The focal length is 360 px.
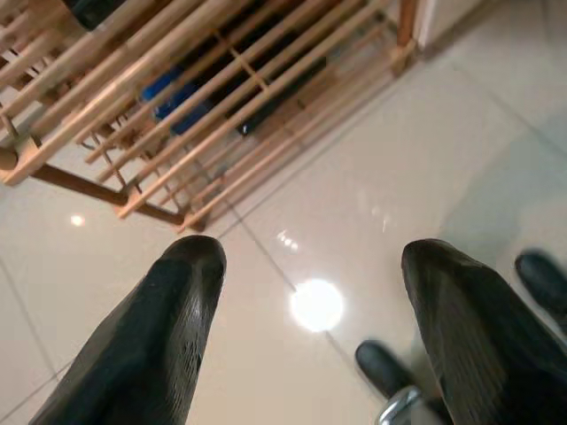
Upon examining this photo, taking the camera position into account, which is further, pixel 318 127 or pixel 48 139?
pixel 318 127

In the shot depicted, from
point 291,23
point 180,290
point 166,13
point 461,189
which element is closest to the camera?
point 180,290

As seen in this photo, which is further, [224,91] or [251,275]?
[251,275]

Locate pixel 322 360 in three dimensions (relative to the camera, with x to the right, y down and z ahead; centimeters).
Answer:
(6.8, 28.8, 70.0)

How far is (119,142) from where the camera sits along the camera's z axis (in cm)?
54.9

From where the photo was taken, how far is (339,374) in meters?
0.687

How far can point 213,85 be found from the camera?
530mm

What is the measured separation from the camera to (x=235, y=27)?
0.523m

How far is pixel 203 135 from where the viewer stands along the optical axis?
574mm

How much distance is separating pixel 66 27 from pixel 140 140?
0.629 feet

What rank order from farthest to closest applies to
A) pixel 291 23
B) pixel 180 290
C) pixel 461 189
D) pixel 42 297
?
pixel 42 297
pixel 461 189
pixel 291 23
pixel 180 290

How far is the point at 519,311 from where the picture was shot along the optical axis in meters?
0.064

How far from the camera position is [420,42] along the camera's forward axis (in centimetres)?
69.9

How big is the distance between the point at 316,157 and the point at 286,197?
10.9 cm

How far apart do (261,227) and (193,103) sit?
329 mm

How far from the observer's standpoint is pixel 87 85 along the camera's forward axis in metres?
0.350

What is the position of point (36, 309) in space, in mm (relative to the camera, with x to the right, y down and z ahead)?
(-612, 235, 872)

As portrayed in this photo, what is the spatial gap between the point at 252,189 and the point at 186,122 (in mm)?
265

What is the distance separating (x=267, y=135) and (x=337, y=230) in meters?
0.256

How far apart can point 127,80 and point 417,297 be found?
0.349 m

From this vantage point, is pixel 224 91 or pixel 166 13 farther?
pixel 224 91

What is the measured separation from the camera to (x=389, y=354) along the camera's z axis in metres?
0.665

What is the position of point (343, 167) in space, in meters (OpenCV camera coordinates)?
(0.119, -0.097, 0.768)
